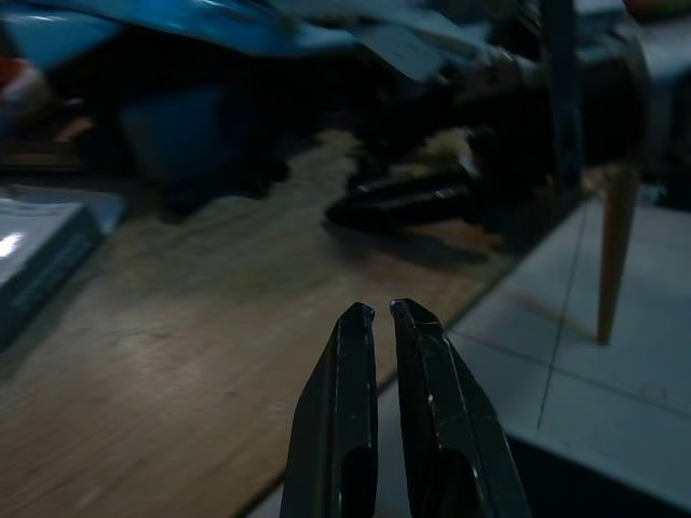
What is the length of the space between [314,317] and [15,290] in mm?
129

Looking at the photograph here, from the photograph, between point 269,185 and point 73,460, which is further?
point 269,185

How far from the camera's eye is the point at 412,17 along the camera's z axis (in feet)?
0.965

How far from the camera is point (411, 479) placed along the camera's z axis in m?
0.074

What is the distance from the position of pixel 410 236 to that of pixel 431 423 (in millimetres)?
167

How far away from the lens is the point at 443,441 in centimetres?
6.4

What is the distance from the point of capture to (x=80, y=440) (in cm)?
15.4

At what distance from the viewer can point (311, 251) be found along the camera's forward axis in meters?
0.223

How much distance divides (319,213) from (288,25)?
9.7 cm

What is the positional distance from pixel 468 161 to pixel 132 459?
0.624 ft

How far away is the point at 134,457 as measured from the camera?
149mm

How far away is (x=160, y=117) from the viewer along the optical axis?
224mm

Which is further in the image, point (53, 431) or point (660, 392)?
point (660, 392)

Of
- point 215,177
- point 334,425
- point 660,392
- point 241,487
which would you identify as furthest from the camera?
point 660,392

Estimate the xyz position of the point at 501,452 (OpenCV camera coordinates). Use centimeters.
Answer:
(2.2, 2.9, 6.5)

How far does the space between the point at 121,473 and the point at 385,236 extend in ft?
0.497

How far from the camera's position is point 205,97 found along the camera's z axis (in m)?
0.239

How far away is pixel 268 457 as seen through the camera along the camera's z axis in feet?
0.485

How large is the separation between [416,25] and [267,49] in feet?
0.403

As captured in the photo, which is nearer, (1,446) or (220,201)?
(1,446)

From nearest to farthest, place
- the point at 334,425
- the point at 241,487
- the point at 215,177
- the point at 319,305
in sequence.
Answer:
the point at 334,425 < the point at 241,487 < the point at 319,305 < the point at 215,177

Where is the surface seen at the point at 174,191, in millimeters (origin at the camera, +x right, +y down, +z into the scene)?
(-101, -39, 251)

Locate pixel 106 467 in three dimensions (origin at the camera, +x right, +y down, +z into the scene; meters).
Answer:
(-0.082, 0.070, 0.147)
